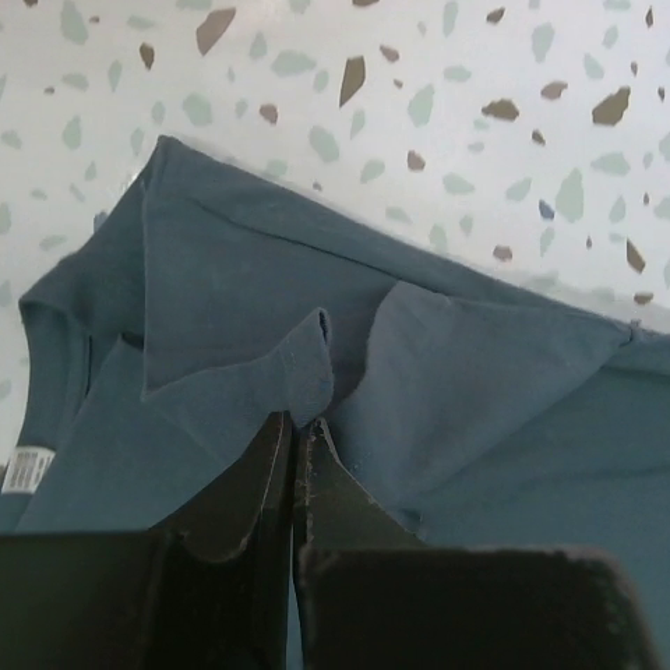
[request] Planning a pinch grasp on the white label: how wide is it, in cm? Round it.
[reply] 2 centimeters
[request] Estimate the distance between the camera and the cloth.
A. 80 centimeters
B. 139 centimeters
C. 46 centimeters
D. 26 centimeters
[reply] D.
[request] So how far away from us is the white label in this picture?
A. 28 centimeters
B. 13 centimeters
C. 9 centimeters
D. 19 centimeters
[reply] A.
